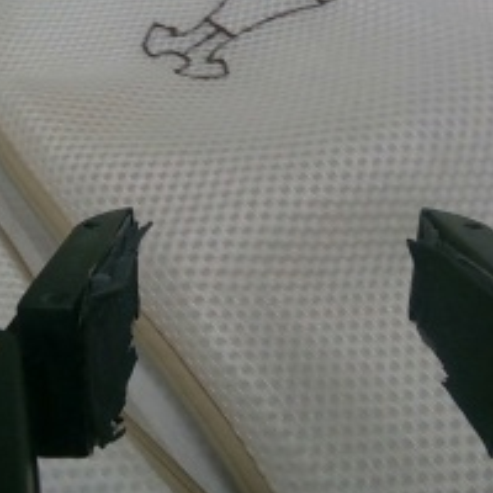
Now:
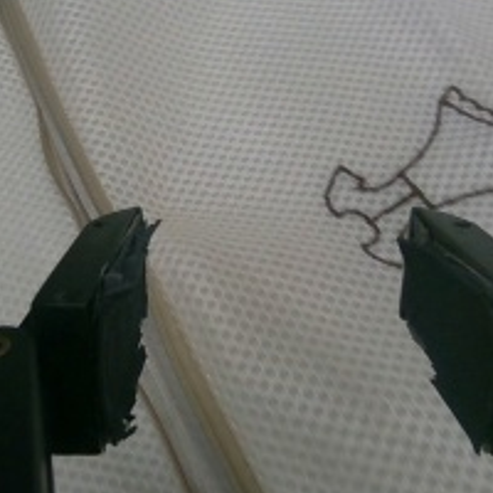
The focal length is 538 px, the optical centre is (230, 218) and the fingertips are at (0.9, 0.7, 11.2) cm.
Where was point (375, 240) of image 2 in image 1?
[187, 65]
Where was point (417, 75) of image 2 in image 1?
out of view
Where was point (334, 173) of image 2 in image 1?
[149, 29]
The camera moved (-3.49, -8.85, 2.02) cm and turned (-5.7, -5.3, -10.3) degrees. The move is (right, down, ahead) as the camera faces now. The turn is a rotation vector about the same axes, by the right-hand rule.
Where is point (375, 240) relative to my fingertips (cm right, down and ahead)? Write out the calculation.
In image 1: (187, 65)
Lens distortion: small
Corrected for the turn = (187, 65) rotated by (5.7, 5.3, 10.3) degrees = (270, 5)
Shift in y = 5 - 240 = -235 px
Pixels from centre = 5 - 218 = -213 px
Depth = (focal length * move down - pixels from centre * move ahead) / shift = (538 * (-8.85) - (-213) * 2.02) / (-235) = (-4761.3 - (-430.26)) / (-235) = -4331.04 / (-235) = 18.4 cm
Right of the camera = (x - centre x) * depth / focal length = (375 - 230) * 18.4 / 538 = 5.0 cm
Down from the camera = (y - centre y) * depth / focal length = (240 - 218) * 18.4 / 538 = 0.8 cm
From the fingertips = (right, down, depth) - fingertips = (5.0, 0.8, 18.4) - (0.9, 0.7, 11.2) = (4.1, 0.1, 7.2) cm
Between the fingers? no
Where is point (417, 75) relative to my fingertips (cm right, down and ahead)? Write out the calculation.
In image 1: out of view, so can't triangulate
Estimated depth ≈ 21.1 cm
Right of the camera = (x - centre x) * depth / focal length = (417 - 230) * 21.1 / 538 = 7.3 cm
Down from the camera = (y - centre y) * depth / focal length = (75 - 218) * 21.1 / 538 = -5.6 cm
From the fingertips = (right, down, depth) - fingertips = (7.3, -5.6, 21.1) - (0.9, 0.7, 11.2) = (6.4, -6.3, 9.9) cm
Between the fingers? no
